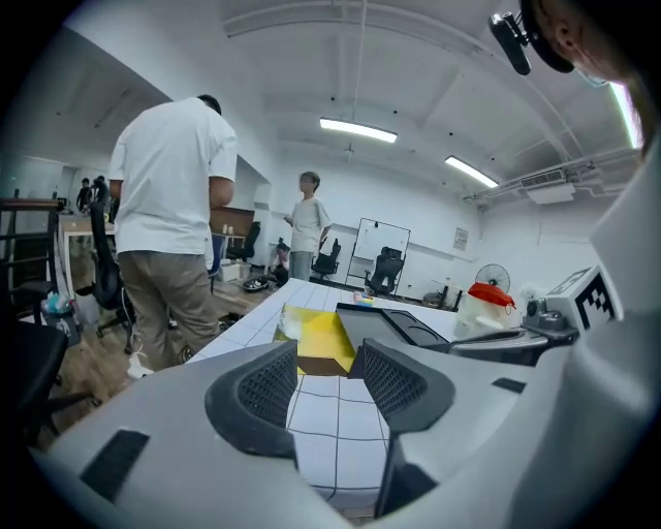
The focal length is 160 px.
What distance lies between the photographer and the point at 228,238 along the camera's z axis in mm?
3080

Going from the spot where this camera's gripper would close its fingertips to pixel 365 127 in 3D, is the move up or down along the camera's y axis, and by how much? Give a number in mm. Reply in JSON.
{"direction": "up", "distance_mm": 2111}

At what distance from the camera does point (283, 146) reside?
3.254m

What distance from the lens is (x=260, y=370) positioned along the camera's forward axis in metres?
0.069

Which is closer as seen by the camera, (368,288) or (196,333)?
(196,333)

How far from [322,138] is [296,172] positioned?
3.220ft

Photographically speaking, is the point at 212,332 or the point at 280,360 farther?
the point at 212,332

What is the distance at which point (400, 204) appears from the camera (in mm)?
3411

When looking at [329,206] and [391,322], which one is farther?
[329,206]

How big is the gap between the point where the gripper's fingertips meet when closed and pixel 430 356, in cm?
6.2

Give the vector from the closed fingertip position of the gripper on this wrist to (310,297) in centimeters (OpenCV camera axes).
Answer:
(-9.9, 9.1, 54.1)

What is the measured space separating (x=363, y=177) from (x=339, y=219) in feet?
3.891

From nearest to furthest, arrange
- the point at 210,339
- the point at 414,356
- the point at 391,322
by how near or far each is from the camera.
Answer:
the point at 414,356 < the point at 391,322 < the point at 210,339

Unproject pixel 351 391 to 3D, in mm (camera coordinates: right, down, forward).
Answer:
(35, 226, 229)

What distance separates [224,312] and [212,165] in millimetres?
1659

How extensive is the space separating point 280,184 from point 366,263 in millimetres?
2803

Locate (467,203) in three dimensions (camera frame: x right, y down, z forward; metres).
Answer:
(3.724, -1.660, 3.327)

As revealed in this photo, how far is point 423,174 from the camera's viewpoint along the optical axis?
3.169m

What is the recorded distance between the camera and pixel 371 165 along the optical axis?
3.347 meters

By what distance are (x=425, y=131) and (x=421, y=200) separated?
1639mm

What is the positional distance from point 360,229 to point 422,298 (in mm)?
2345

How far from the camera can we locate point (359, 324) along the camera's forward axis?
371 mm

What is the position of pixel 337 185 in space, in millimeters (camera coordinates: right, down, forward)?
(127, -1827, 3426)

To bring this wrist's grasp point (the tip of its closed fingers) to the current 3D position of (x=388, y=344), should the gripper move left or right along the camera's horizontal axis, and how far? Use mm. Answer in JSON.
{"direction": "right", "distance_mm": 30}

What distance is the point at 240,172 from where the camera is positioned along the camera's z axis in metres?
2.943

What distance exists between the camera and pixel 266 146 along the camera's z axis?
266.2cm

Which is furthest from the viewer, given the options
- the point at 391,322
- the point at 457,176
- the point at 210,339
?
the point at 457,176
